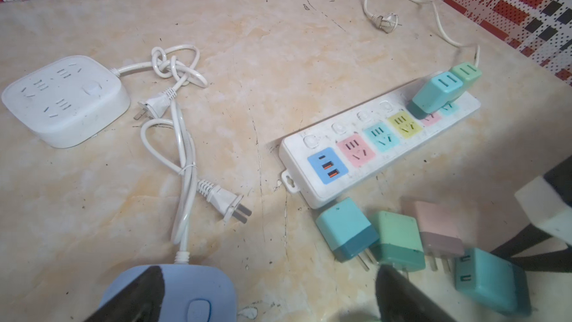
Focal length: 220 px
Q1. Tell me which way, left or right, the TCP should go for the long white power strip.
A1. Right for the long white power strip.

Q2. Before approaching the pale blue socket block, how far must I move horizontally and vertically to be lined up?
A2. About 5.6 centimetres left and 7.4 centimetres down.

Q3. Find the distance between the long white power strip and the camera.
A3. Depth: 24.6 centimetres.

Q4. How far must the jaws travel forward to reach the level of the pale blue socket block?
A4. 3.1 centimetres more.

